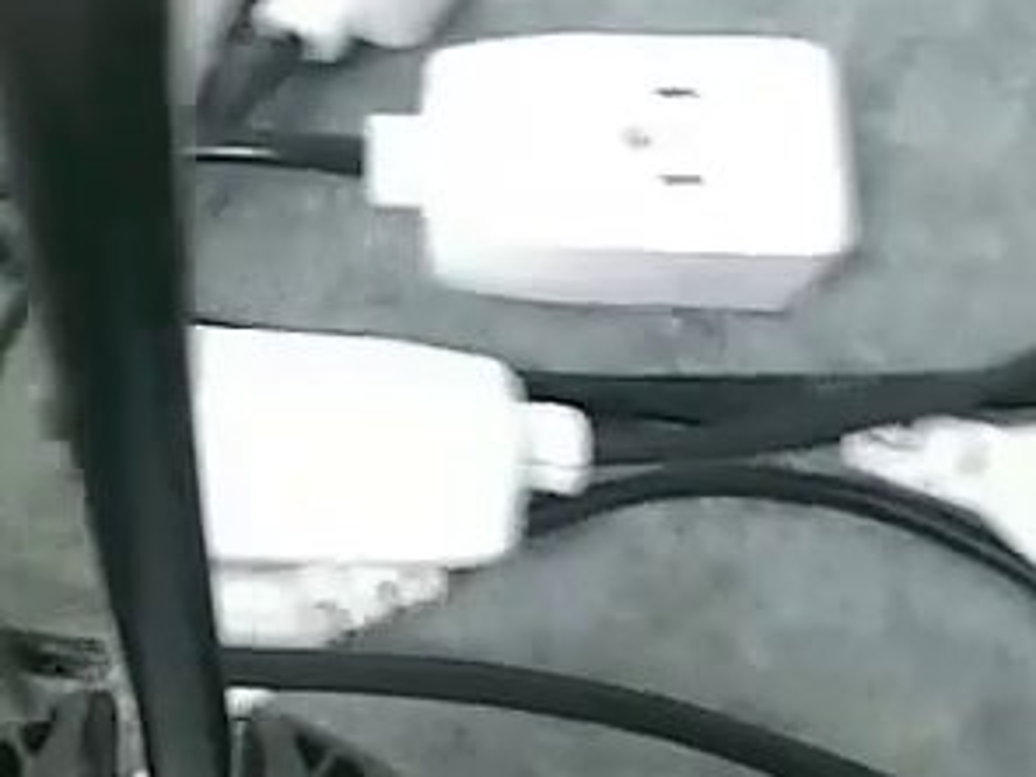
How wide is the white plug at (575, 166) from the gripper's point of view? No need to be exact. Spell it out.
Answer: three centimetres
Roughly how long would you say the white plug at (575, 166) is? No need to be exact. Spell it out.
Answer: six centimetres
